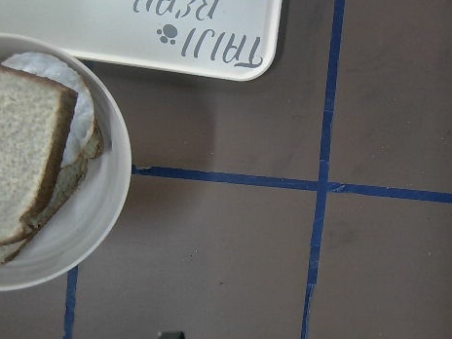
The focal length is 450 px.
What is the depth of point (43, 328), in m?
0.46
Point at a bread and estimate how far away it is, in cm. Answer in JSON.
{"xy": [22, 108], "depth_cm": 33.6}
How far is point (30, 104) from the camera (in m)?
0.34
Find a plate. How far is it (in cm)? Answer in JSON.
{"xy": [83, 222], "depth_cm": 41.1}
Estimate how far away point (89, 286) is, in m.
0.46
